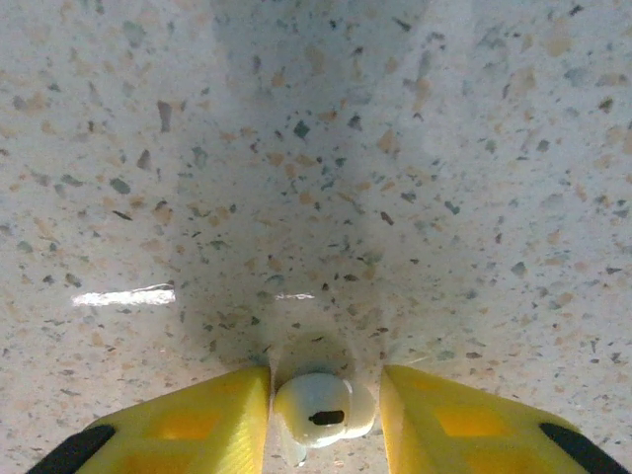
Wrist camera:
Measured from the camera, the spot at pixel <477, 224> is 7.2 cm away.
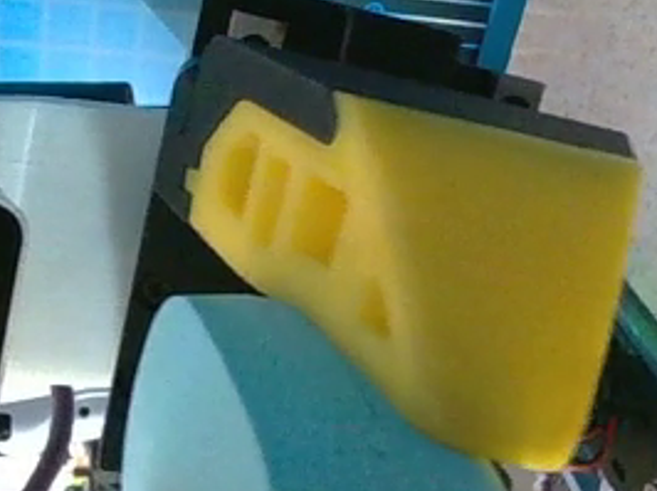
Measured from the camera, the spot at pixel <621, 38> is 57.1 cm away.
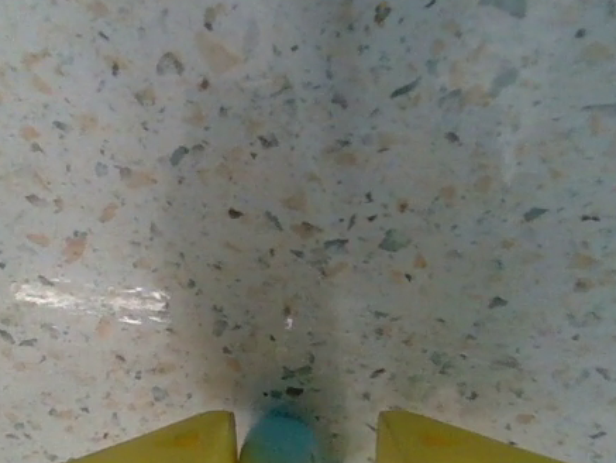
Measured from the camera, the spot at pixel <368, 187> is 7.8 cm away.
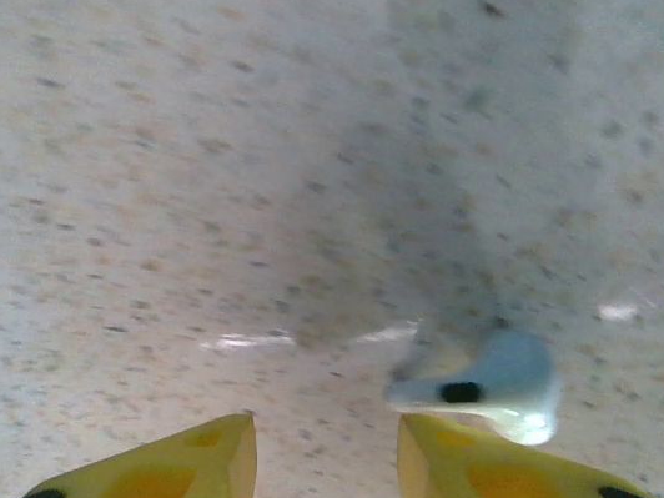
Measured from the camera, the spot at pixel <612, 131> is 7.4 cm away.
